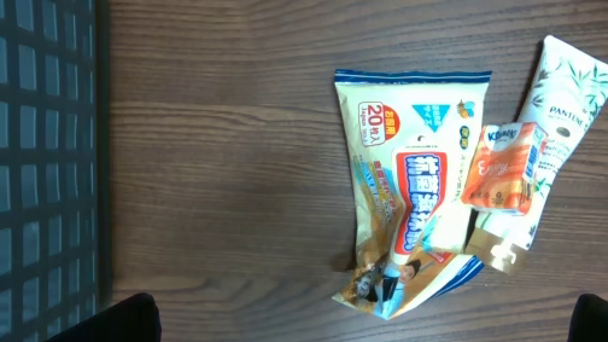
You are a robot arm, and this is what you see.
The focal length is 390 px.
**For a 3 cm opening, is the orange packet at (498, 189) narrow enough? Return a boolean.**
False

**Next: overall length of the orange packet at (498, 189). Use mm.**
About 81 mm

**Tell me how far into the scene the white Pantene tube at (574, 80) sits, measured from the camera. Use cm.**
About 34.2 cm

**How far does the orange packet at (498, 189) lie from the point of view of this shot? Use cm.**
About 32.8 cm

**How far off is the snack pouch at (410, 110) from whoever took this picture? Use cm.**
About 32.8 cm

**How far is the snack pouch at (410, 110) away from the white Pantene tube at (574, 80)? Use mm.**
About 150 mm

